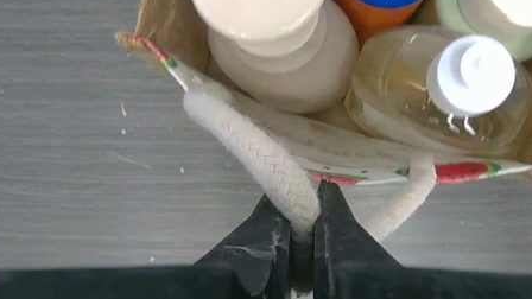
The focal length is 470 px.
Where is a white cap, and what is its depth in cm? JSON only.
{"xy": [472, 76], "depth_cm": 17.1}
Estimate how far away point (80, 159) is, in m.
0.364
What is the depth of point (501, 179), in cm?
35.6
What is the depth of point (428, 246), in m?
0.355
